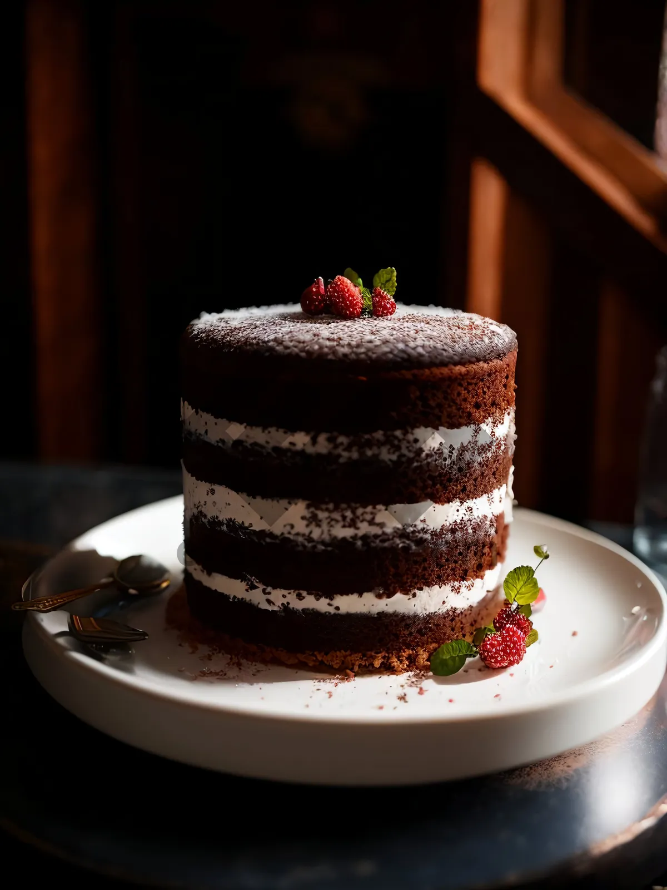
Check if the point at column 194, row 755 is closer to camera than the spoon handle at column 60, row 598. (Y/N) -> Y
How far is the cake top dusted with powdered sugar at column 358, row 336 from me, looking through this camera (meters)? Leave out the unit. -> 0.600
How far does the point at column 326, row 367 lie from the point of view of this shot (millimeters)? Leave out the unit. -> 583
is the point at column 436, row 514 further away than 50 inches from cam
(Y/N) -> N
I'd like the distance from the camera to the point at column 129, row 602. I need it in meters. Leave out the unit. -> 0.674
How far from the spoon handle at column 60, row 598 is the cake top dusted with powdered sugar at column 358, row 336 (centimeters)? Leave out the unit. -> 18.0
